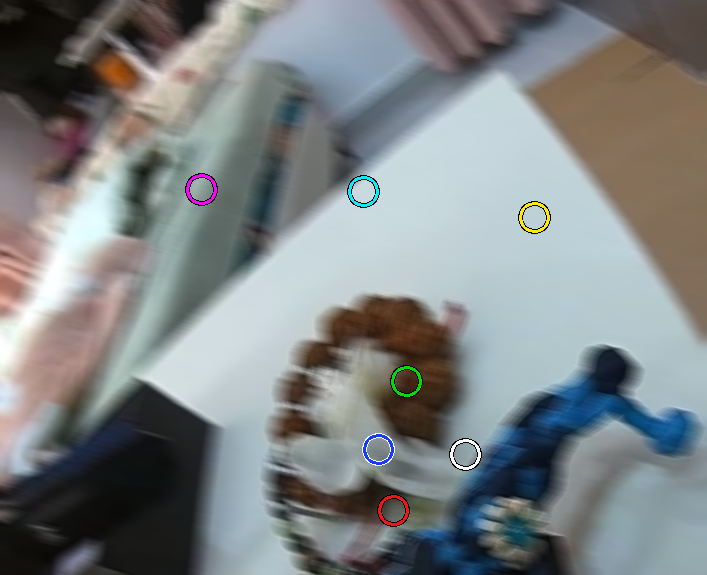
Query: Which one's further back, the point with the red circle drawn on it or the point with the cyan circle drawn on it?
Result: point with the cyan circle drawn on it
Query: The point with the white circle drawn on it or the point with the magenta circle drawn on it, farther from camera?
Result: point with the magenta circle drawn on it
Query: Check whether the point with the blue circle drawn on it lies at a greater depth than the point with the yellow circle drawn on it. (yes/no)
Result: No
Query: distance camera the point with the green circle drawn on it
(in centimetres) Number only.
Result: 20.7
